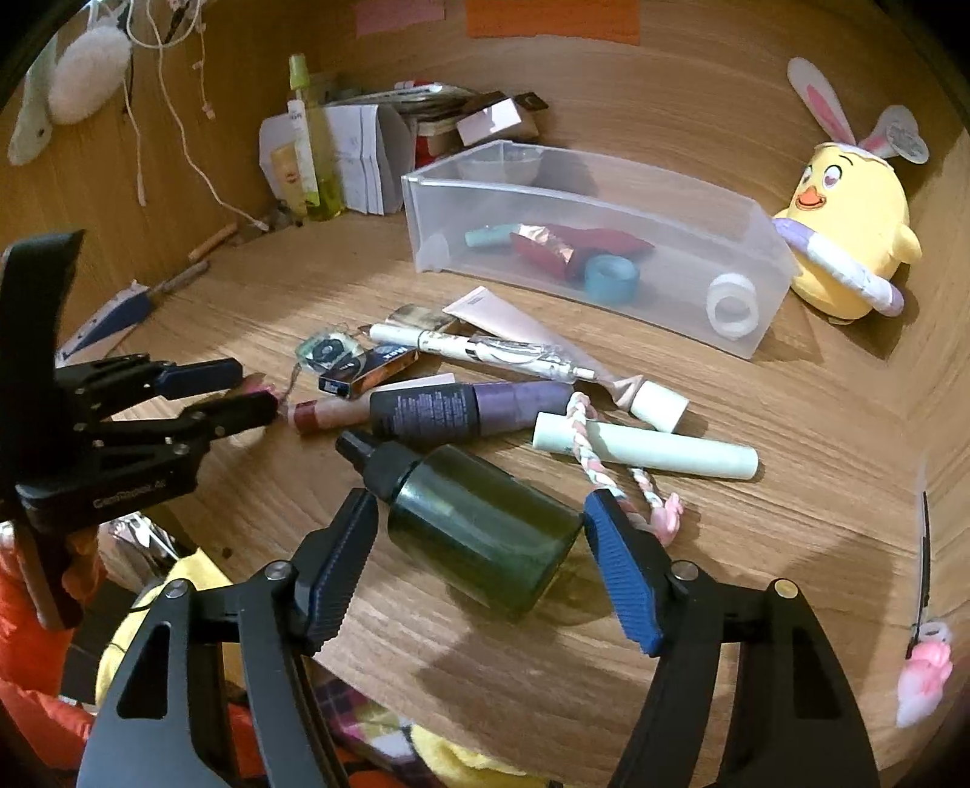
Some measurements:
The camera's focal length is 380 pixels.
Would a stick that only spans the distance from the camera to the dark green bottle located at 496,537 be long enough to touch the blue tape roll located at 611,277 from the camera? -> no
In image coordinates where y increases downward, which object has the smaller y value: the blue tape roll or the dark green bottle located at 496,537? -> the blue tape roll
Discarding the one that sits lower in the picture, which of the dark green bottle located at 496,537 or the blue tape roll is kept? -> the blue tape roll
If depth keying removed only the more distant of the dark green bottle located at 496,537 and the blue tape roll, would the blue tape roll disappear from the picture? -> yes
